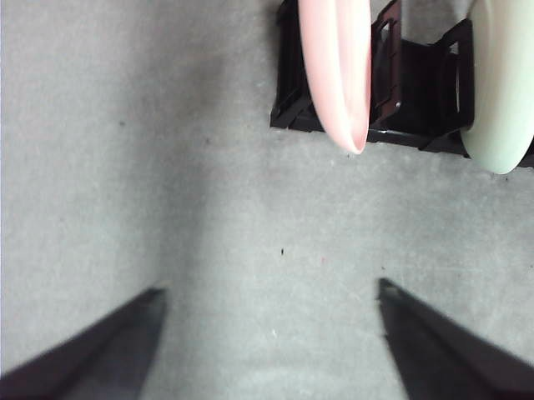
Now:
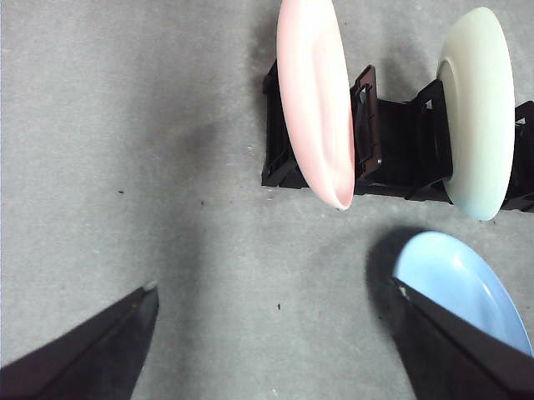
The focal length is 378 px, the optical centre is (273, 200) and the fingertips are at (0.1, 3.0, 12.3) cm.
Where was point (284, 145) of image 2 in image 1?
[298, 82]
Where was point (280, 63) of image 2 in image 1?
out of view
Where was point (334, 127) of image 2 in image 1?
[352, 63]
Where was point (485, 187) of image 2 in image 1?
[506, 140]
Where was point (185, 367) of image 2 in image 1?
[186, 305]
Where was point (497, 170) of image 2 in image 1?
[523, 122]
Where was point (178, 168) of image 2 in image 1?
[183, 102]
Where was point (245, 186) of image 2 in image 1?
[253, 126]
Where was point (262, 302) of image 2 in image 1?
[265, 246]
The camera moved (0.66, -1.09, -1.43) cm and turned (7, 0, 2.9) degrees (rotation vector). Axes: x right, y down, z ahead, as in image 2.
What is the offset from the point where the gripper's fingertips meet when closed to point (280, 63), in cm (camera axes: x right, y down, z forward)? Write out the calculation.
In image 1: out of view, so can't triangulate
Depth ≈ 25.9 cm
Right of the camera = (x - centre x) * depth / focal length = (280 - 273) * 25.9 / 378 = 0.5 cm
Down from the camera = (y - centre y) * depth / focal length = (63 - 200) * 25.9 / 378 = -9.4 cm
Offset = (right, down, depth) - fingertips = (0.5, -9.4, 25.9) - (0.1, 3.0, 12.3) = (0.4, -12.4, 13.6) cm
Between the fingers? no
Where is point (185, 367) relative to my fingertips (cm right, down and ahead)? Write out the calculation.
In image 1: (186, 305)
Lens distortion: small
With the camera's turn undone = (186, 305) rotated by (-7, 0, -2.9) degrees = (189, 361)
Parallax in y = 361 - 367 = -6 px, too small to triangulate
Depth ≈ 32.5 cm
Right of the camera = (x - centre x) * depth / focal length = (185 - 273) * 32.5 / 378 = -7.6 cm
Down from the camera = (y - centre y) * depth / focal length = (367 - 200) * 32.5 / 378 = 14.4 cm
Offset = (right, down, depth) - fingertips = (-7.6, 14.4, 32.5) - (0.1, 3.0, 12.3) = (-7.7, 11.4, 20.2) cm
Between the fingers? no
